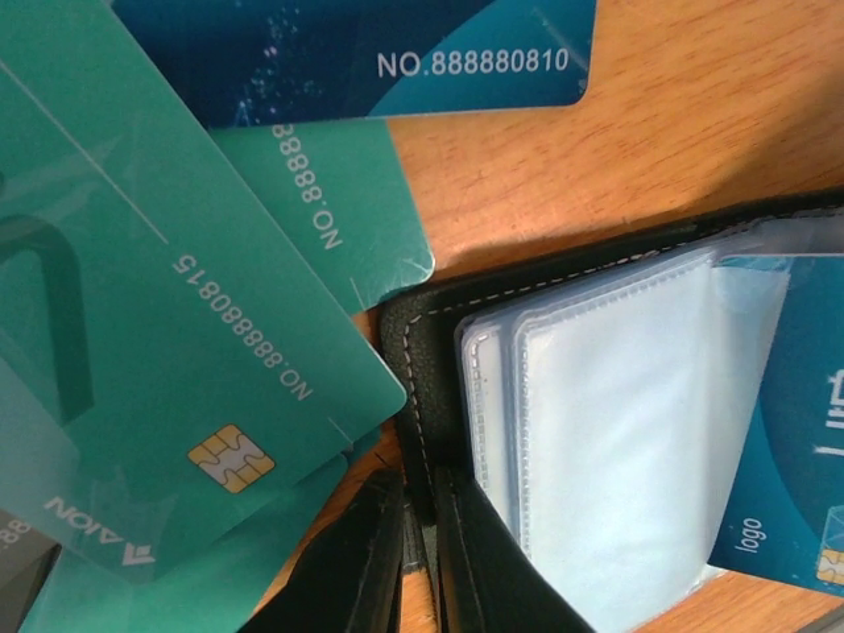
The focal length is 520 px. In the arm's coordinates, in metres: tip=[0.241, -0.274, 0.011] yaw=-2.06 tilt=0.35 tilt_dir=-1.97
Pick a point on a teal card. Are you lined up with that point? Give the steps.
Teal card: pixel (186, 372)
Going straight down, the gripper lands at: (421, 495)
Offset right in the picture ≈ -0.034 m
Offset up in the picture ≈ 0.033 m
Picture right, in the arm's axes = (cos(yaw), sin(yaw)) = (cos(-2.06), sin(-2.06)) = (-0.470, -0.883)
Picture up, in the arm's axes = (-sin(yaw), cos(yaw)) = (0.883, -0.470)
Move = offset right * picture right + offset up * picture up = -0.034 * (-0.470, -0.883) + 0.033 * (0.883, -0.470) = (0.045, 0.015) m
New position = tip + move = (0.241, -0.274) + (0.045, 0.015) = (0.286, -0.259) m
Length of the move = sqrt(0.045^2 + 0.015^2) = 0.047 m
Lined up (within 0.02 m)? 0.047 >= 0.02, so no
